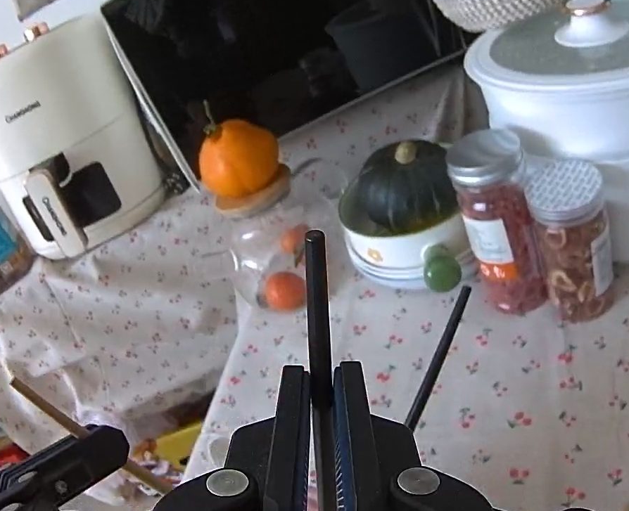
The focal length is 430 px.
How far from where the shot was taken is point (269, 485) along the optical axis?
7.7 cm

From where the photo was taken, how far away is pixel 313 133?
0.647 m

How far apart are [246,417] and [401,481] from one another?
1.314 feet

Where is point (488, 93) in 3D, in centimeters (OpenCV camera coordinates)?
(14.0, -13.0, 38.9)

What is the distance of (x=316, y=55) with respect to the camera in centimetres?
58.2

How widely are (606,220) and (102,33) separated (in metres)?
0.643

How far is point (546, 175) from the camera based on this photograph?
0.347m

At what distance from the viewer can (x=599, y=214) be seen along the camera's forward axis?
327mm

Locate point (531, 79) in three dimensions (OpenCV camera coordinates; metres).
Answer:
(0.157, -0.126, 0.339)

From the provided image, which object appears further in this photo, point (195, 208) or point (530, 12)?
point (195, 208)

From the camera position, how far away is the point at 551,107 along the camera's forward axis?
332mm

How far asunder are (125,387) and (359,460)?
2.329 feet

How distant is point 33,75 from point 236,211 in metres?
0.331

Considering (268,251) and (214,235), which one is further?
(214,235)

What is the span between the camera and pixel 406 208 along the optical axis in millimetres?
464

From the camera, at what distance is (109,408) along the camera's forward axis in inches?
27.40

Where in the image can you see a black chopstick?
(316, 312)

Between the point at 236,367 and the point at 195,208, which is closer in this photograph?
the point at 236,367
